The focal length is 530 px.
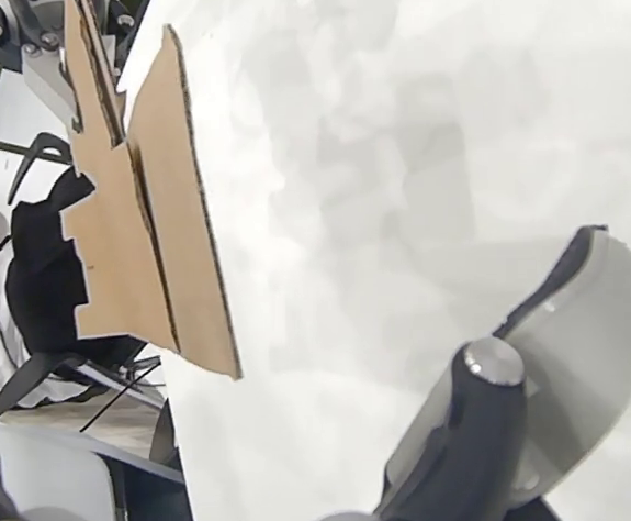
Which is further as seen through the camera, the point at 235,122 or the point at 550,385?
the point at 235,122

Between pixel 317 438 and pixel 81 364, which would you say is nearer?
pixel 317 438

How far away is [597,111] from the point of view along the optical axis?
0.744 ft

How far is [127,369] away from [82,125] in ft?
2.659

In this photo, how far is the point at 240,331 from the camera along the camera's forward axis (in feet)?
1.403

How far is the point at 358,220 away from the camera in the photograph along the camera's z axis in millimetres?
332

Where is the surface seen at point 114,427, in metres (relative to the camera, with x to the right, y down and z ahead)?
(-0.397, 0.328, 1.014)

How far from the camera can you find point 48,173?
110.3 cm

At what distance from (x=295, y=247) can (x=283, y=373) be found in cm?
8.8

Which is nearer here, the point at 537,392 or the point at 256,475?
the point at 537,392

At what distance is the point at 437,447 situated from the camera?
7.7 cm

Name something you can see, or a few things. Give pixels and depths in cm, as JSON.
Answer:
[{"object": "carton", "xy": [149, 218], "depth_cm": 16.6}]

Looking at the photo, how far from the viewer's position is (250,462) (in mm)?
403

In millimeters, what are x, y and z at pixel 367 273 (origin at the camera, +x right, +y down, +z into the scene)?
(29, 6, 323)

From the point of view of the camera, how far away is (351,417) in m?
0.325

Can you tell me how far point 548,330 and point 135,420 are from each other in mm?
1100

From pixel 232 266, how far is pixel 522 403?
0.380 meters

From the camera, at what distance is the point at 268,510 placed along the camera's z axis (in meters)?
0.382
